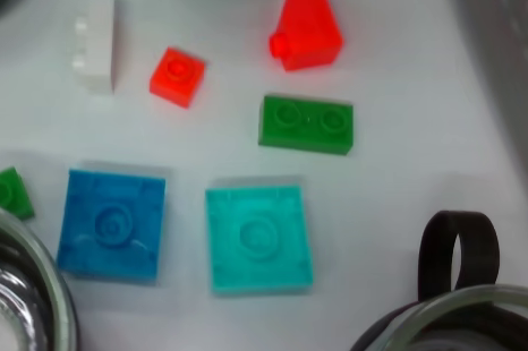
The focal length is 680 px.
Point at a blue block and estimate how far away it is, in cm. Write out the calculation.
Pixel: (113, 211)
Edge pixels: (106, 276), (116, 175)
Size in the image = √((116 - 106)² + (276 - 175)²) = 101 px
Actual size ≈ 3.2 cm
Distance from the camera = focal length · actual size / size in the image = 680 · 3.2 / 101 = 21.5 cm
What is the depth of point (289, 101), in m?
0.240
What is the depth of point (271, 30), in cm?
26.3
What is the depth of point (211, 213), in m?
0.223
